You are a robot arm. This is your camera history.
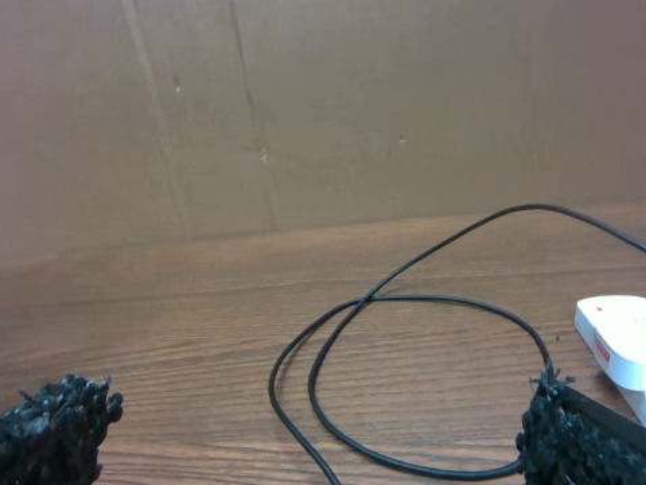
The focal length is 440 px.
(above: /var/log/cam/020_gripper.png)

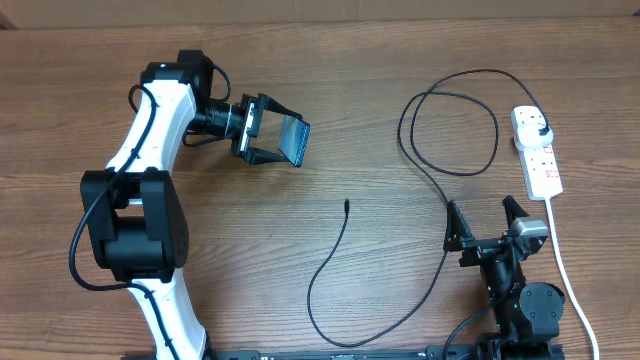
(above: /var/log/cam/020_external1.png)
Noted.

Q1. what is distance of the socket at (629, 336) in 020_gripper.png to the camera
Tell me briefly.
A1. 28.2 centimetres.

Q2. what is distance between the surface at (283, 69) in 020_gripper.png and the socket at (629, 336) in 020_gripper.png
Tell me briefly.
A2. Roughly 47.9 centimetres.

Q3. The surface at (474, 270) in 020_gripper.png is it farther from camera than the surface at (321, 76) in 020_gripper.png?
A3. no

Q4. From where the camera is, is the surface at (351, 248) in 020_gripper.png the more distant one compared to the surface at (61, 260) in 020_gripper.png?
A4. no

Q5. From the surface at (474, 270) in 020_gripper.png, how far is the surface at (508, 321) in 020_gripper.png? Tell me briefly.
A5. My estimate is 9.5 centimetres.

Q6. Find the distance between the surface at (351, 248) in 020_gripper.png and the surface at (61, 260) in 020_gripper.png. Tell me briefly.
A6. About 47.7 centimetres apart.

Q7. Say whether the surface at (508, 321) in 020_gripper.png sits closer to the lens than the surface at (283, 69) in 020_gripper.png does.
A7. yes

